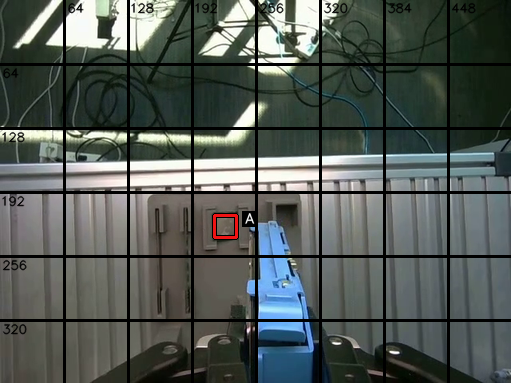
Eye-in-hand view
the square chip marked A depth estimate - 423 millimetres.
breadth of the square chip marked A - 31 millimetres.
